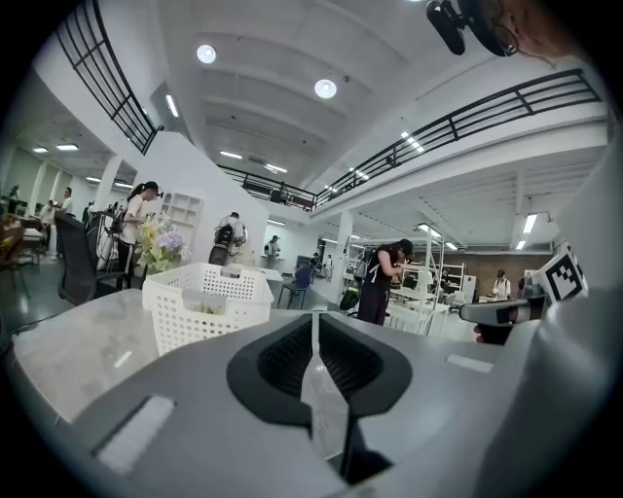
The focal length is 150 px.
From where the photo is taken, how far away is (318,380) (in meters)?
0.29

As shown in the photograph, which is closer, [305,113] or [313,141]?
[305,113]

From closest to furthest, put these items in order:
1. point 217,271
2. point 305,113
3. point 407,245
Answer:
point 217,271 < point 407,245 < point 305,113

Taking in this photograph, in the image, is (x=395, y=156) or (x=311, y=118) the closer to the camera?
(x=395, y=156)

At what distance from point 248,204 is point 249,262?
1.44 m

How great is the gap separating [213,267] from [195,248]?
11.152ft

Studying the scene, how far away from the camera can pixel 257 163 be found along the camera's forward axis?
7.13 meters

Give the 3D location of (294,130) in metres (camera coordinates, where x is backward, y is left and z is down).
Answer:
(-5.180, 0.807, -4.734)

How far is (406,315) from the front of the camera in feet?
6.42

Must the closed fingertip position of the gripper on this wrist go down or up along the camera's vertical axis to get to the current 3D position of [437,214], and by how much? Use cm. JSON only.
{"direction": "up", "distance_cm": 81.1}

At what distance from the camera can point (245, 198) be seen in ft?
11.24

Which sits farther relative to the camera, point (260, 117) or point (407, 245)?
point (260, 117)

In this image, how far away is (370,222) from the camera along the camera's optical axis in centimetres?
467.6

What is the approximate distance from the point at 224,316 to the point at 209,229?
368.2 cm

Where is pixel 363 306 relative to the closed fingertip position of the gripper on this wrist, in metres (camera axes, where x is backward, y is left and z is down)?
(-1.305, -0.509, 0.599)

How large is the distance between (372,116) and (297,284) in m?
5.20

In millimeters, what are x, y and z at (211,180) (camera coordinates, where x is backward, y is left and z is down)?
(-3008, 2505, -1573)

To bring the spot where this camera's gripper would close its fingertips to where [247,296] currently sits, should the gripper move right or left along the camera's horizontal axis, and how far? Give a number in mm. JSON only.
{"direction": "left", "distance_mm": 269}

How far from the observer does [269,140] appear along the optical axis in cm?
574.8

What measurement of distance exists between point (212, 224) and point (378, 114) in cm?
543.2

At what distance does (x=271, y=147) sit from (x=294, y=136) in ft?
4.56

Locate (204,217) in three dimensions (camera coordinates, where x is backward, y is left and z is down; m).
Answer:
(-2.982, 2.580, -0.640)

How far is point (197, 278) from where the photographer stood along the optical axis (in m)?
0.44

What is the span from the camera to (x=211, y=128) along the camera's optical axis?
478.5cm

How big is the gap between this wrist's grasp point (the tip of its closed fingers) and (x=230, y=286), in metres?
0.53

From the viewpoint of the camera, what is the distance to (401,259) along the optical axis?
1471mm

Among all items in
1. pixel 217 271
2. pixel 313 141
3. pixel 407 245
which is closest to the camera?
pixel 217 271
